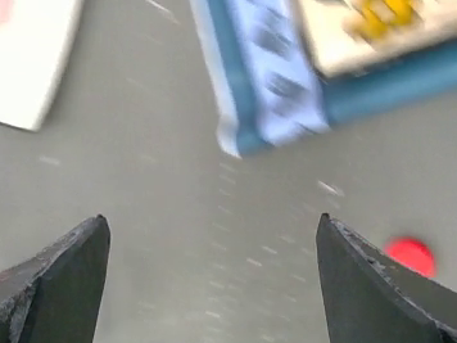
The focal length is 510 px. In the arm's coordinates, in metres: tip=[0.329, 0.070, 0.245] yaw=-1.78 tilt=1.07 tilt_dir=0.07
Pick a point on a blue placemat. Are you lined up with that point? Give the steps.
Blue placemat: at (275, 102)
Going straight down, the gripper lands at: (364, 225)
Offset right in the image ≈ -0.063 m
Offset up in the image ≈ 0.093 m
Image right, in the arm's axes = (cos(yaw), sin(yaw)) = (cos(-1.78), sin(-1.78)) = (-0.208, -0.978)
Image up, in the arm's axes = (-sin(yaw), cos(yaw)) = (0.978, -0.208)
Move = offset right × image right + offset up × image up = -0.063 × (-0.208, -0.978) + 0.093 × (0.978, -0.208) = (0.104, 0.042) m
New position = tip + move = (0.329, 0.070) + (0.104, 0.042) = (0.433, 0.112) m
Length of the move = √(0.104² + 0.042²) = 0.112 m
Lined up (within 0.02 m)? 0.112 ≥ 0.02, so no
